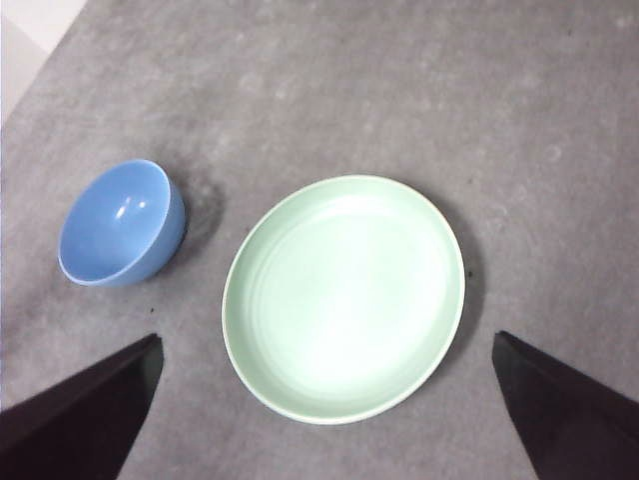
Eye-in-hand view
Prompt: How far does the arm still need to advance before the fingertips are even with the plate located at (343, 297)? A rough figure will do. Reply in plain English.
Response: 22 centimetres more.

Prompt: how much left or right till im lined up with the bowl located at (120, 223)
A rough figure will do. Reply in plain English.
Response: Roughly 23 centimetres to the left for the bowl located at (120, 223).

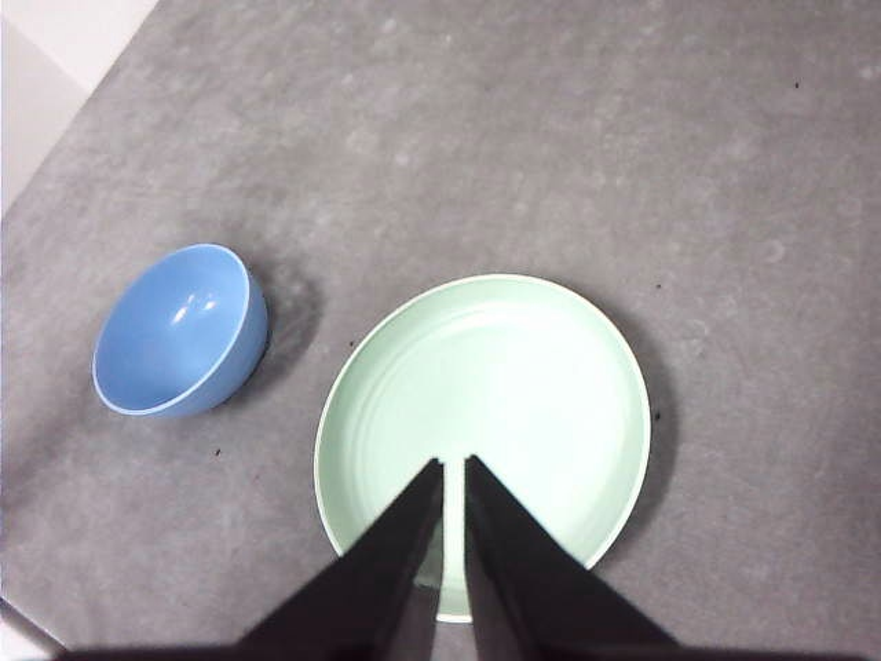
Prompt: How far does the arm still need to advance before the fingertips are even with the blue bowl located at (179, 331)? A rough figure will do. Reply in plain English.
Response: 36 centimetres more.

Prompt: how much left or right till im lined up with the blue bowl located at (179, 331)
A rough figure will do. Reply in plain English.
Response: Roughly 22 centimetres to the left for the blue bowl located at (179, 331).

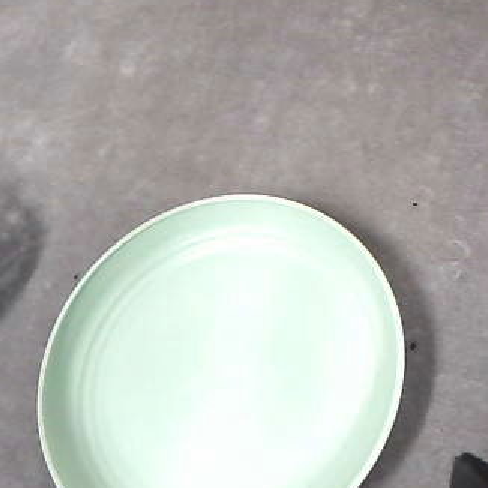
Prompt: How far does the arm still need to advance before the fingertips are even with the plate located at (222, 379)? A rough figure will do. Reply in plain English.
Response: 22 centimetres more.

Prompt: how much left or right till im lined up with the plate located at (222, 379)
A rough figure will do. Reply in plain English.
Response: Roughly 1 centimetre to the right for the plate located at (222, 379).

